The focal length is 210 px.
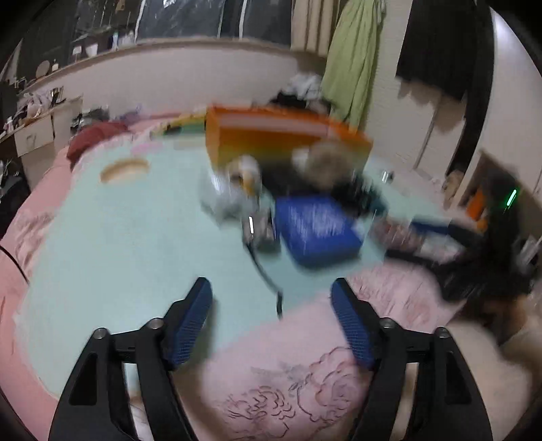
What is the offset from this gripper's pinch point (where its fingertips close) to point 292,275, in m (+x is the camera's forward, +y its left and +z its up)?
(0.018, -0.017, 0.002)

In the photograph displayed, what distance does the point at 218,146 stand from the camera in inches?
8.23

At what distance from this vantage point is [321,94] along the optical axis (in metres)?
1.169

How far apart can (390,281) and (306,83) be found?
5.292 feet

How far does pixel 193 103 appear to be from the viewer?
1.221 m

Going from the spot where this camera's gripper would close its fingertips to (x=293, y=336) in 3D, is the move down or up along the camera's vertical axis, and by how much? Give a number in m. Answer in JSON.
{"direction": "down", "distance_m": 0.027}

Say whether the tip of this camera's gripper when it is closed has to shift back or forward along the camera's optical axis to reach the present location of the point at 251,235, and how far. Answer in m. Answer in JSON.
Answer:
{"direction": "forward", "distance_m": 0.026}

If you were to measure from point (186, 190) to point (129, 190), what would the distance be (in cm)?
6.8

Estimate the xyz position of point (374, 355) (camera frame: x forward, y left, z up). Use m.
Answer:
(0.060, -0.039, -0.046)

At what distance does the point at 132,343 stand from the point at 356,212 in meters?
0.229

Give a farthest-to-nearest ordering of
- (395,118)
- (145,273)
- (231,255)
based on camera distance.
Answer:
(395,118), (231,255), (145,273)

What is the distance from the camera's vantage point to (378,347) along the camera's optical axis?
0.063m

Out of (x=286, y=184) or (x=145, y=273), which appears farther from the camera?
(x=286, y=184)

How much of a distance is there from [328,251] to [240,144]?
0.148m

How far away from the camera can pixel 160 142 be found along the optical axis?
11.62 inches

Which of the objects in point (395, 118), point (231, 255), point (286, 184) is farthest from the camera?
point (395, 118)

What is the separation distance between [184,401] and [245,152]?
0.229m

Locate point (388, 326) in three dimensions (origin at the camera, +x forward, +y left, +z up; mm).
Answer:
(70, -49, -40)

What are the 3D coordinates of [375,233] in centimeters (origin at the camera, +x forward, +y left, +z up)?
(19.7, -10.9, -0.3)

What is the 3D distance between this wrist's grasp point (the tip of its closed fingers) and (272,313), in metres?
0.019

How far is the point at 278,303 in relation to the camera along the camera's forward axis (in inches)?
5.09

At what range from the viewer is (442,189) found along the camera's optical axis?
758 mm

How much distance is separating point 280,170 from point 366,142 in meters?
0.154

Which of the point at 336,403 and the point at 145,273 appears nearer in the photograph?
the point at 336,403

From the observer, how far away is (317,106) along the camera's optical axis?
1.295m

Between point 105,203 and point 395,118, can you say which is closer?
point 105,203

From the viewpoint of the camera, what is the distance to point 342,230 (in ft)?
0.549
